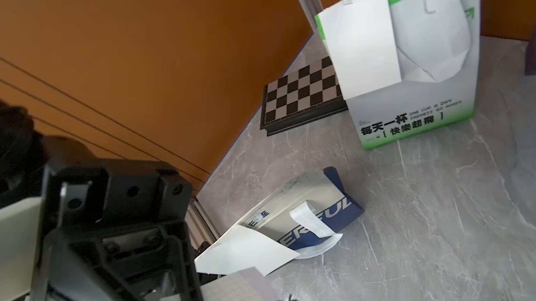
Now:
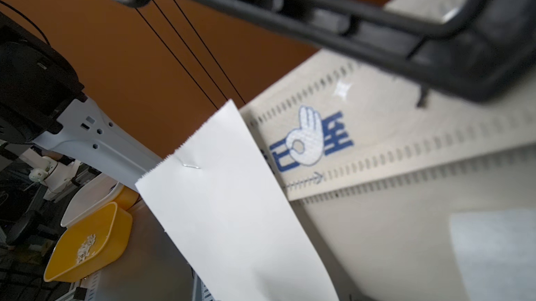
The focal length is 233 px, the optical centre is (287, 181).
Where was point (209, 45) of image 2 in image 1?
[141, 132]
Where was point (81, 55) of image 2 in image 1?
hidden
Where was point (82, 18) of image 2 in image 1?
hidden
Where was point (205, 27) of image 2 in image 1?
[132, 121]
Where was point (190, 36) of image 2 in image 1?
[122, 132]
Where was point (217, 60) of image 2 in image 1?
[152, 141]
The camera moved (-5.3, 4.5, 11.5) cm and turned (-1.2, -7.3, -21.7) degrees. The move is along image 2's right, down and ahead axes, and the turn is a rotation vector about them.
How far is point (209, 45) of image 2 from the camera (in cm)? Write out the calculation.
In image 1: (141, 132)
Lens distortion: small, but non-square pixels can throw off triangulation
Depth ~ 55.7 cm
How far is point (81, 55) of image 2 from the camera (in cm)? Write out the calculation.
In image 1: hidden, so can't triangulate
Depth ~ 49.7 cm
